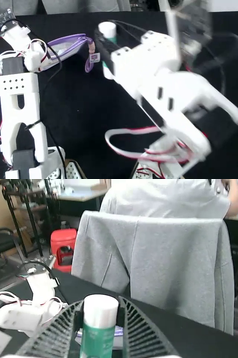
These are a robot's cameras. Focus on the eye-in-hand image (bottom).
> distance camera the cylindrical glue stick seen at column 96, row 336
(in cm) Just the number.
11.9
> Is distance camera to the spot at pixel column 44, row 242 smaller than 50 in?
no
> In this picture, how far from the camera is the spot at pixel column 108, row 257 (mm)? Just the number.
741
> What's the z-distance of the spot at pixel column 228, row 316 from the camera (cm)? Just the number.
68.6
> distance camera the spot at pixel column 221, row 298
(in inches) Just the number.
26.6
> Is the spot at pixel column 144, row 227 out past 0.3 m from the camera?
yes
